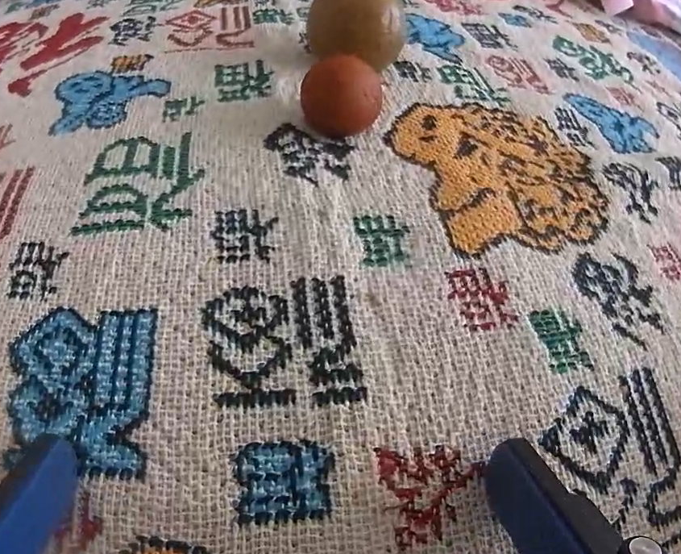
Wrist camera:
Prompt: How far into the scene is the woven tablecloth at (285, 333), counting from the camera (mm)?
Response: 131

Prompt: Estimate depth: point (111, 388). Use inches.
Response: 4.5

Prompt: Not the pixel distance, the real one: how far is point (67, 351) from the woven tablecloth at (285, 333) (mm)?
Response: 61

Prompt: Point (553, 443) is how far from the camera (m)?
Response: 0.117

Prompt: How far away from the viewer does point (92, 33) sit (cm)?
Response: 25.0

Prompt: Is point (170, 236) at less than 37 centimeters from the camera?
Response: yes

